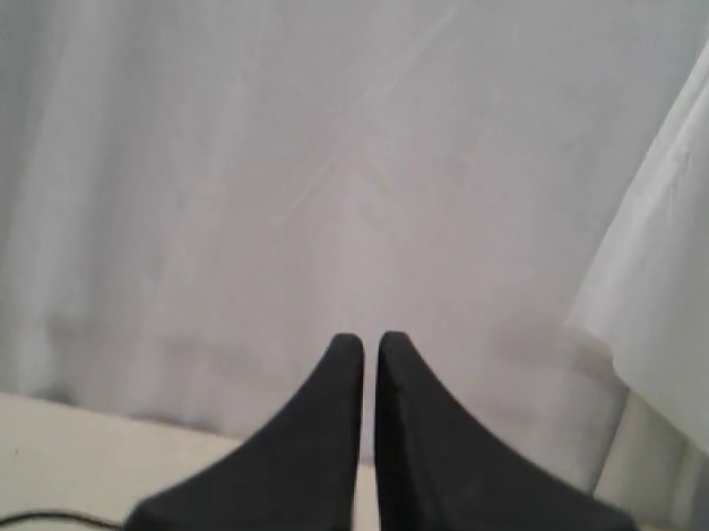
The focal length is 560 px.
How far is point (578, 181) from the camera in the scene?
72.2 centimetres

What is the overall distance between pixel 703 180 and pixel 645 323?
0.184 m

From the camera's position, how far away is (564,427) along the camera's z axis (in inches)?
30.46

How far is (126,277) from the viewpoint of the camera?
2.411 feet

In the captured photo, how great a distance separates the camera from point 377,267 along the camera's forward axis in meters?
0.735

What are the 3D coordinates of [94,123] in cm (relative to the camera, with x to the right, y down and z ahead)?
(-32.8, -18.0, 70.4)

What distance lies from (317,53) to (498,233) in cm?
32.7

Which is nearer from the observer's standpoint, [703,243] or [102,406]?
[703,243]

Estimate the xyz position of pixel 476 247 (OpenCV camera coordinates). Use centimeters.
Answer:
(16.1, -2.3, 73.3)

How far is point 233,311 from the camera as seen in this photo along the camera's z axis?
0.743 m

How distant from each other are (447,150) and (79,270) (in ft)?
1.645

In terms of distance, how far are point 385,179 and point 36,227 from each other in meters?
0.452

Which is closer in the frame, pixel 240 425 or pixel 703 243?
pixel 703 243

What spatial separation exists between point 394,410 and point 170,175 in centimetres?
68.6

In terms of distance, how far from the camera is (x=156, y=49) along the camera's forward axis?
69.2 centimetres

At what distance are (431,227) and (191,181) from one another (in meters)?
0.316

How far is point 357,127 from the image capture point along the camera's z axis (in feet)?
2.323

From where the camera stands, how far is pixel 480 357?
756 millimetres

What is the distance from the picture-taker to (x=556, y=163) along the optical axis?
2.355 ft

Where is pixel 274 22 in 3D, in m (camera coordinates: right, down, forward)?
(-0.100, -0.304, 0.688)
